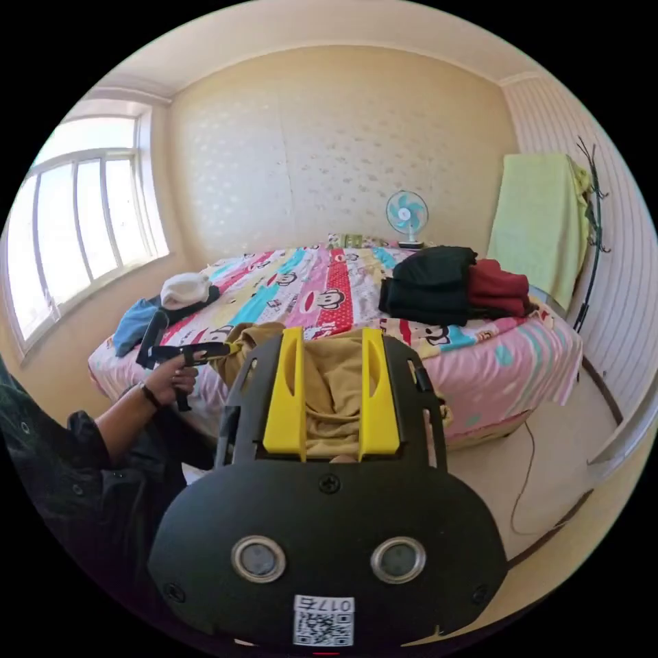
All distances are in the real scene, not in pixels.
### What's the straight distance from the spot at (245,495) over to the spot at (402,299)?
about 1.9 feet

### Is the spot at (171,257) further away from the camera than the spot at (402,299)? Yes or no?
yes

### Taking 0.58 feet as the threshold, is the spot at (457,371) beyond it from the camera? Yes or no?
yes

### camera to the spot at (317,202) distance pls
about 5.4 feet

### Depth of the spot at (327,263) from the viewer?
about 4.3 feet

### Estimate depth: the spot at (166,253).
about 5.2 feet

